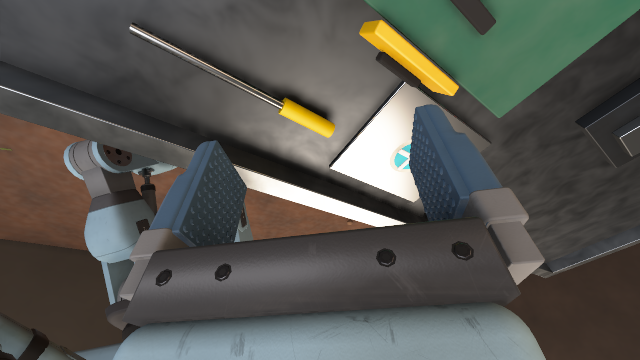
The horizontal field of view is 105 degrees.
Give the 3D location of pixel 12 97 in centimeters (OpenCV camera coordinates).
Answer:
(-28.0, -7.5, 22.5)

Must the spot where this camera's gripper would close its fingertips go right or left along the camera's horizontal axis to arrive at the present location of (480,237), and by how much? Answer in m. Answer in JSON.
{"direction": "right", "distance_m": 0.040}

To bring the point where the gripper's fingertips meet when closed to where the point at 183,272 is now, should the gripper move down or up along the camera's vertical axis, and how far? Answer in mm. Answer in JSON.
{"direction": "down", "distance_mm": 40}

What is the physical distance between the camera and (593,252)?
762 millimetres

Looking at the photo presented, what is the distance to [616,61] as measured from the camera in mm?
313

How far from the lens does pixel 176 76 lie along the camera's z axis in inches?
10.27

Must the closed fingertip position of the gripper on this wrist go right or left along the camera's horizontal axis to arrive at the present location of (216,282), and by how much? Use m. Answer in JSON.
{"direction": "left", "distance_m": 0.026}

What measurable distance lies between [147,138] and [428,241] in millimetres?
309

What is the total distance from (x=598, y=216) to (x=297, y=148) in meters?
0.806

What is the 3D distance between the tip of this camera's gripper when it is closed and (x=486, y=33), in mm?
181

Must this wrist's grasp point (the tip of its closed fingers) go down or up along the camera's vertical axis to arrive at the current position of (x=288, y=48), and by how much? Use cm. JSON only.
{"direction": "up", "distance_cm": 12.1}

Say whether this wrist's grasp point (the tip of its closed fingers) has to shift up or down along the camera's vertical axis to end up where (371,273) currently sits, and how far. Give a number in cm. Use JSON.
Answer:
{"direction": "down", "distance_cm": 3.7}

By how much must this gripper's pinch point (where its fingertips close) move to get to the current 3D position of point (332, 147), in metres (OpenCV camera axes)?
(0.019, -0.033, 0.227)

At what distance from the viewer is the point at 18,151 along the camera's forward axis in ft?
4.034

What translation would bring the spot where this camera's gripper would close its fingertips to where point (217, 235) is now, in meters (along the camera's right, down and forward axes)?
(-0.046, 0.039, -0.019)

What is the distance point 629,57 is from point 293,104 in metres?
0.426

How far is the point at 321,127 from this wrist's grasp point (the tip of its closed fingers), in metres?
0.181

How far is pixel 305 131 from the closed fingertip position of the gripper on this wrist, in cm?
20.8

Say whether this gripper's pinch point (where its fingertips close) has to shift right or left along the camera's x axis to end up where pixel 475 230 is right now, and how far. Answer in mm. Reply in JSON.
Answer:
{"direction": "right", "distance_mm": 39}

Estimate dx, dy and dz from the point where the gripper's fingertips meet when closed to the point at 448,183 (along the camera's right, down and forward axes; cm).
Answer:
(4.4, 1.5, -4.7)
